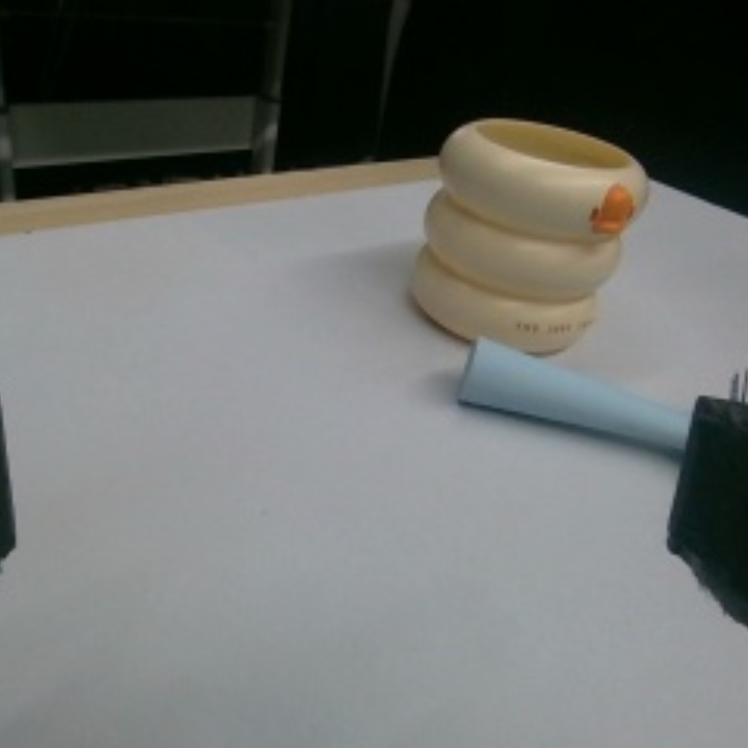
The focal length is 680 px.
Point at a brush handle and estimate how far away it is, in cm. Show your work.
Location: (512, 381)
Endpoints: (568, 424), (585, 374)
Apparent span = sqrt((585 - 568)^2 + (424 - 374)^2) = 53 px
Real span: about 2.4 cm
Depth = focal length * real span / apparent span = 680 * 2.4 / 53 = 30.8 cm
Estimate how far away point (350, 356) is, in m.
0.34
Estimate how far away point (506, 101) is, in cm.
131.3
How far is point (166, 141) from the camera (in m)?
1.84
